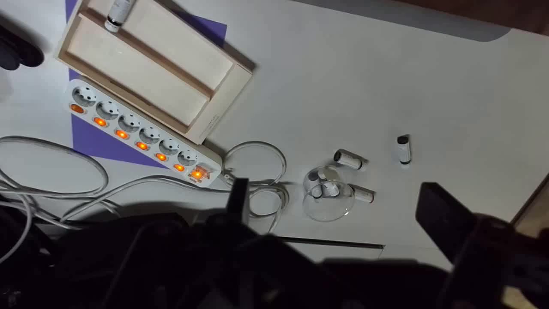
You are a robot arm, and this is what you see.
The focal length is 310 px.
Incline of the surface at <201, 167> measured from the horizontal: 7°
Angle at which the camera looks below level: 56°
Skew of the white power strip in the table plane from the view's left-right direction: 40°
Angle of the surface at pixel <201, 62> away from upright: 89°
